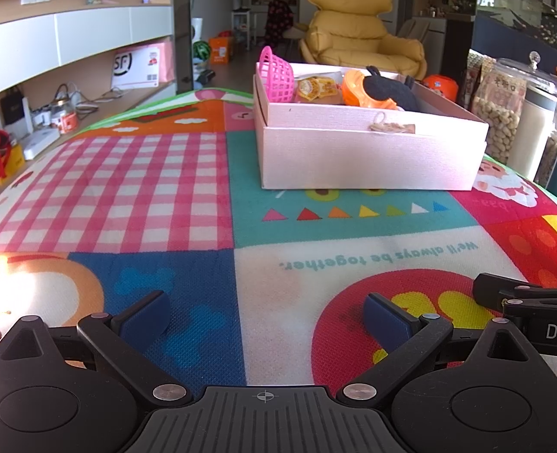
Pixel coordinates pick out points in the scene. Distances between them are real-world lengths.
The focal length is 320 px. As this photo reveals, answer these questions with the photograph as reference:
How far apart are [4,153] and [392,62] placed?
1.90 m

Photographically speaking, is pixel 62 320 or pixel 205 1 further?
pixel 205 1

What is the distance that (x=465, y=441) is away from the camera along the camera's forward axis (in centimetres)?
4.3

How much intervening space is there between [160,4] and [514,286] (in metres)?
2.02

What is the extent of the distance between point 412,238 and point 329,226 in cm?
5.9

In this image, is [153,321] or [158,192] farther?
[158,192]

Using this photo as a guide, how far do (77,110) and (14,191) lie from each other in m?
1.25

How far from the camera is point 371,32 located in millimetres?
1907

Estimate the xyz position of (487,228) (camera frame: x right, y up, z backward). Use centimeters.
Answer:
(16.8, -0.3, -22.1)

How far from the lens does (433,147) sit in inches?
9.28

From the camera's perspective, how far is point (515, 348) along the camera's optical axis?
71 mm

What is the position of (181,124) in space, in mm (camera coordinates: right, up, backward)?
(-117, 123, -366)

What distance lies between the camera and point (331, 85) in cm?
31.8

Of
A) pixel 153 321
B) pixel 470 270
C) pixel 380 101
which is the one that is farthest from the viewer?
pixel 380 101

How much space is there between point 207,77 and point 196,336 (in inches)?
117.21

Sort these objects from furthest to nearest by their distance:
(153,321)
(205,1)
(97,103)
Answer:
(205,1) → (97,103) → (153,321)

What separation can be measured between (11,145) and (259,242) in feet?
3.49

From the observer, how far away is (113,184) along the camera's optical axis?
0.789 ft

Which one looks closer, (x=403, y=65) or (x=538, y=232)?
(x=538, y=232)

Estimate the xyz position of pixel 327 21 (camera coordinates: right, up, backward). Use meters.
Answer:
(0.353, 1.409, -1.893)

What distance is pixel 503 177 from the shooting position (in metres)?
0.30

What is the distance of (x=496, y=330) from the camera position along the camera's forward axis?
0.08m

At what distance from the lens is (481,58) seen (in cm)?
68.5
